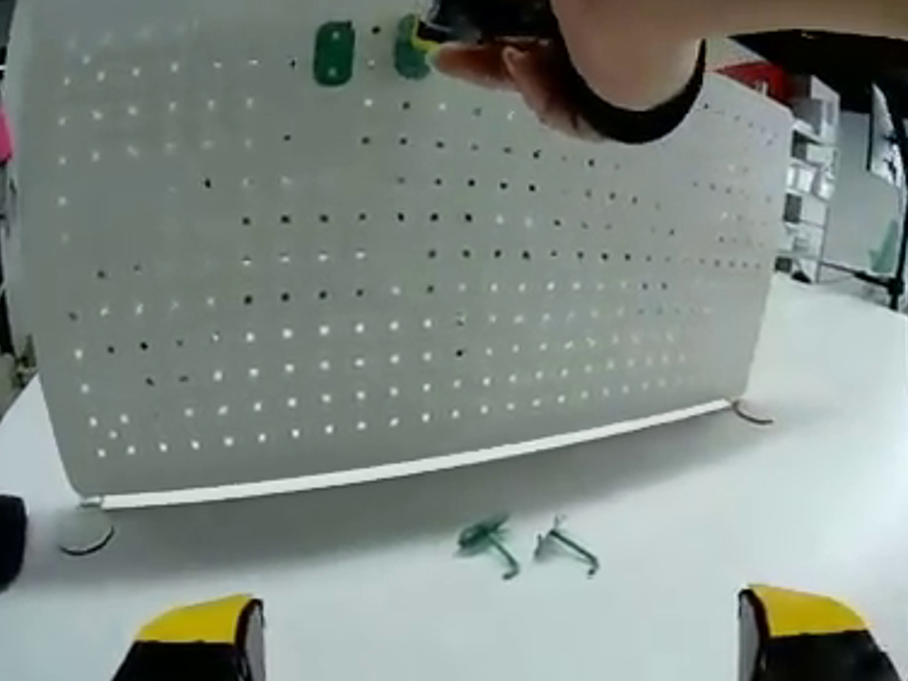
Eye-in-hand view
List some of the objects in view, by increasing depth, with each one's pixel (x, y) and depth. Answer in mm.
green hook: [489, 534]; 338 mm
monitor: [882, 148]; 1487 mm

